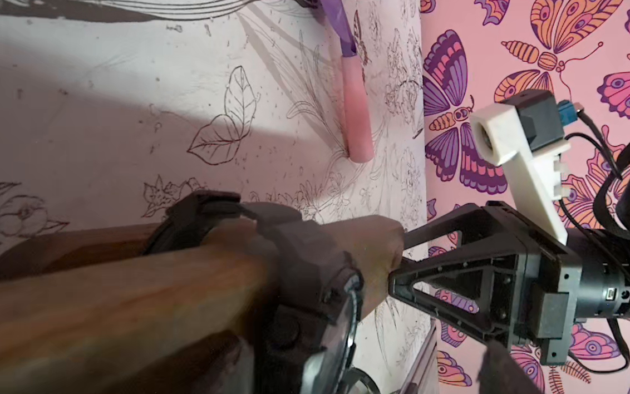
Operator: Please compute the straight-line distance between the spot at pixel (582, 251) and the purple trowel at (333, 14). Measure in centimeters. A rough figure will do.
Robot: approx 24cm
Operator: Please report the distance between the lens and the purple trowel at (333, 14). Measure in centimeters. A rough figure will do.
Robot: I'd say 29cm.
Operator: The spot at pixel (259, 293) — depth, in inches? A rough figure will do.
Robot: The spot at pixel (259, 293) sits about 4in away.
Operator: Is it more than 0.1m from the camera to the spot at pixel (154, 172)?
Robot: yes
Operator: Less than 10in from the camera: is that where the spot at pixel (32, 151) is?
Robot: yes
